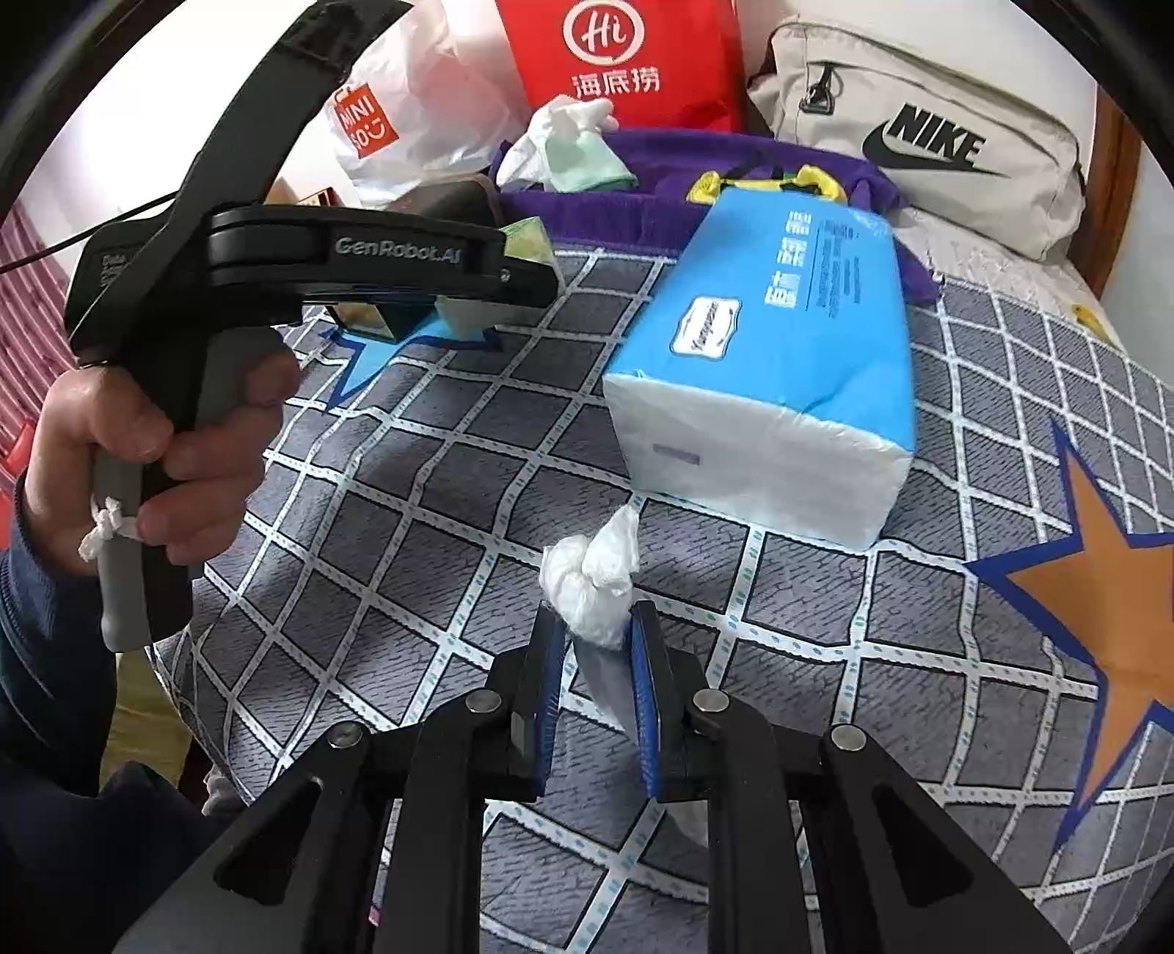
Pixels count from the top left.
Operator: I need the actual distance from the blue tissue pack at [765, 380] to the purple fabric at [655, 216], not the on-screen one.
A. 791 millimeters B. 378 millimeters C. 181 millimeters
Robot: C
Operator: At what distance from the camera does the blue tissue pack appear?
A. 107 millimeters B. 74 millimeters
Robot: A
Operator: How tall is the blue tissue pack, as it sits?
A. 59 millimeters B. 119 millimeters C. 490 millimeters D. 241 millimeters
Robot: A
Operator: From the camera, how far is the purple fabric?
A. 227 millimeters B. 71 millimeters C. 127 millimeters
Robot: A
